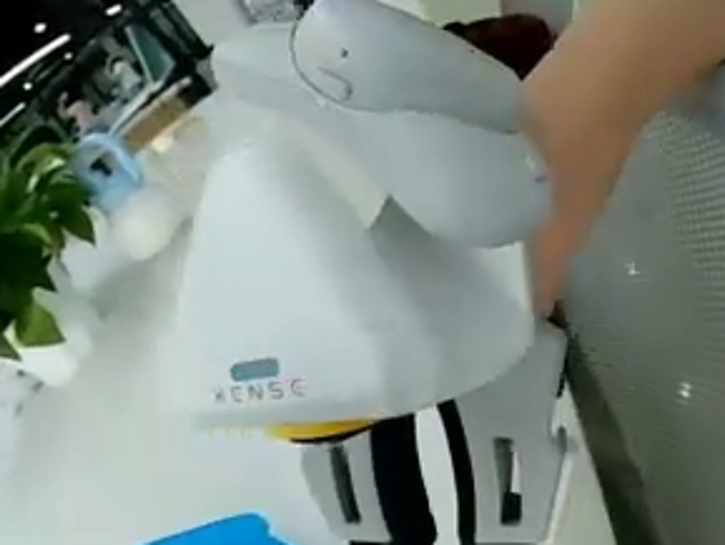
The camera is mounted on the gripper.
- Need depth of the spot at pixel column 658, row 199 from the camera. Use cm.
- about 21.0 centimeters
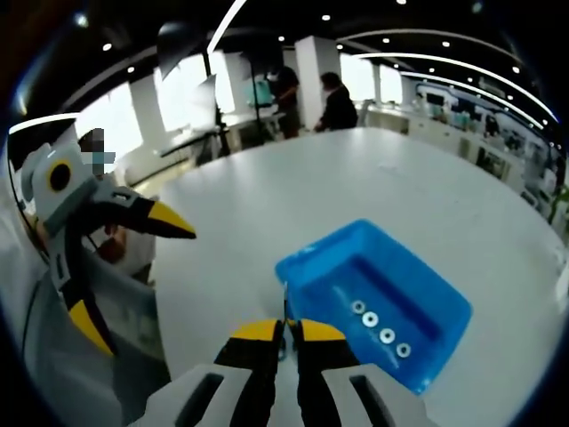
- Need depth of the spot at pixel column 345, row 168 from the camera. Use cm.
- about 46.0 centimeters
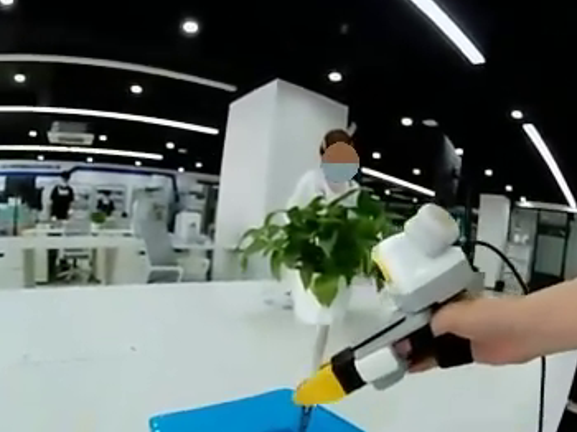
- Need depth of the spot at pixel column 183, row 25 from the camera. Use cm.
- about 258.9 centimeters
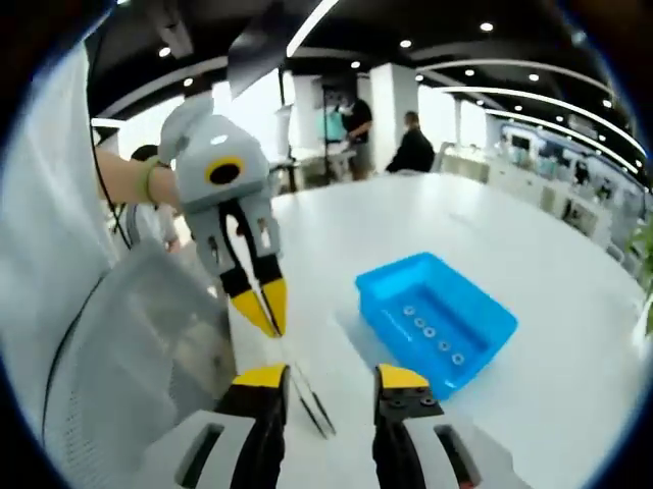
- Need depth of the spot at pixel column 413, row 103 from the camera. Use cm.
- about 288.3 centimeters
